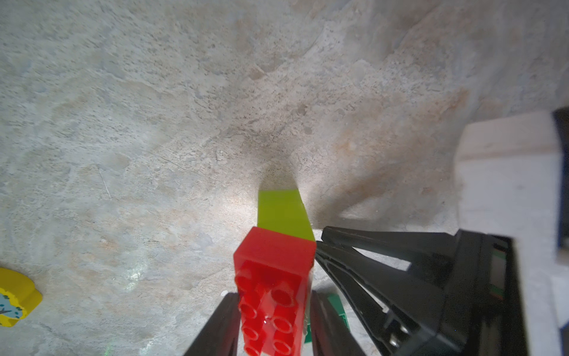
<question>Work out how much the end effector should move sideways and vertically to point at the red brick at (274, 277). Measure in cm.</question>
<answer>left by 0.1, then up by 2.3</answer>
